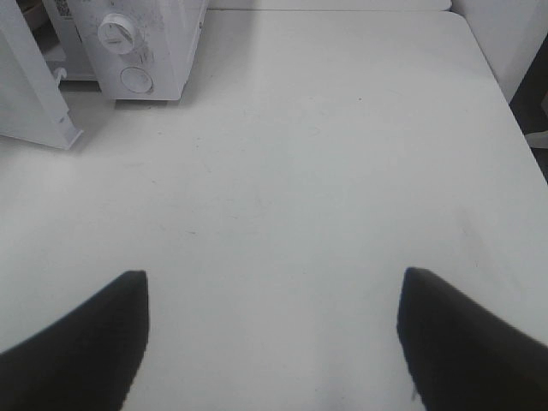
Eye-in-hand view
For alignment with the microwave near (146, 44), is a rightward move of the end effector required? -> No
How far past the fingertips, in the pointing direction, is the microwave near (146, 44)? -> 38.7 cm
